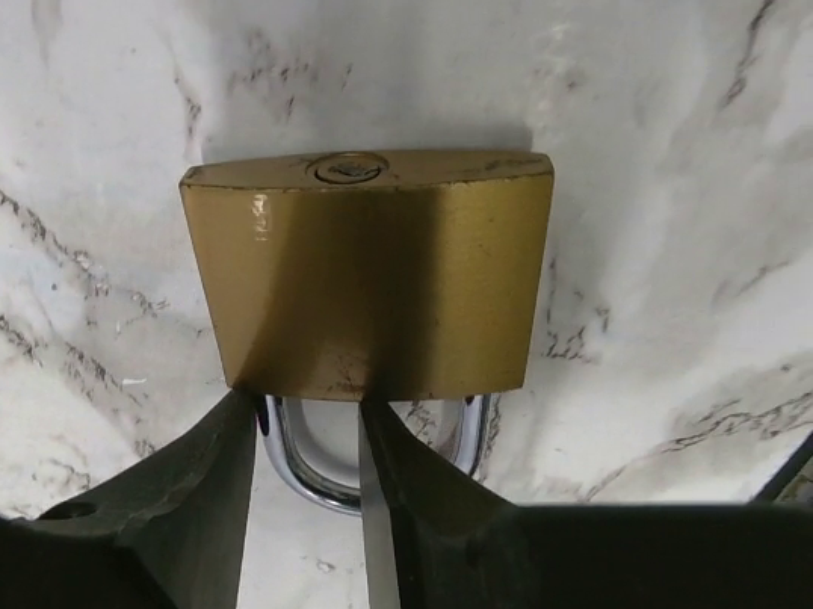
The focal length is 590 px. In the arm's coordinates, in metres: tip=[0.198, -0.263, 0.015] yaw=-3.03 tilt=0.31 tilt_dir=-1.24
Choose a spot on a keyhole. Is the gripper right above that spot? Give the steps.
Keyhole: at (348, 170)
Where the gripper would land: (309, 394)
Gap right in the image ≈ 0.010 m
Gap up in the image ≈ 0.062 m
Image right, in the arm's axes = (cos(yaw), sin(yaw)) = (cos(-3.03), sin(-3.03)) = (-0.994, -0.111)
Image up, in the arm's axes = (-sin(yaw), cos(yaw)) = (0.111, -0.994)
Move = gap right × image right + gap up × image up = 0.010 × (-0.994, -0.111) + 0.062 × (0.111, -0.994) = (-0.003, -0.063) m
Target = tip + move = (0.198, -0.263) + (-0.003, -0.063) = (0.195, -0.326) m
Distance to move = √((-0.003)² + (-0.063)²) = 0.063 m
Lined up (within 0.02 m)? 0.063 ≥ 0.02, so no
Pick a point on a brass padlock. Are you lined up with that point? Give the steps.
Brass padlock: at (367, 275)
Where the gripper would land: (309, 394)
Gap right in the image ≈ 0.014 m
Gap up in the image ≈ 0.045 m
Image right, in the arm's axes = (cos(yaw), sin(yaw)) = (cos(-3.03), sin(-3.03)) = (-0.994, -0.111)
Image up, in the arm's axes = (-sin(yaw), cos(yaw)) = (0.111, -0.994)
Move = gap right × image right + gap up × image up = 0.014 × (-0.994, -0.111) + 0.045 × (0.111, -0.994) = (-0.009, -0.046) m
Target = tip + move = (0.198, -0.263) + (-0.009, -0.046) = (0.189, -0.309) m
Distance to move = √((-0.009)² + (-0.046)²) = 0.047 m
Lined up (within 0.02 m)? 0.047 ≥ 0.02, so no
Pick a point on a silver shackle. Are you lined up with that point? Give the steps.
Silver shackle: at (299, 470)
Where the gripper would land: (309, 394)
Gap right in the image ≈ -0.003 m
Gap up in the image ≈ -0.025 m
Image right, in the arm's axes = (cos(yaw), sin(yaw)) = (cos(-3.03), sin(-3.03)) = (-0.994, -0.111)
Image up, in the arm's axes = (-sin(yaw), cos(yaw)) = (0.111, -0.994)
Move = gap right × image right + gap up × image up = -0.003 × (-0.994, -0.111) + (-0.025) × (0.111, -0.994) = (0.000, 0.025) m
Target = tip + move = (0.198, -0.263) + (0.000, 0.025) = (0.198, -0.238) m
Distance to move = √(0.000² + 0.025²) = 0.025 m
Lined up (within 0.02 m)? 0.025 ≥ 0.02, so no
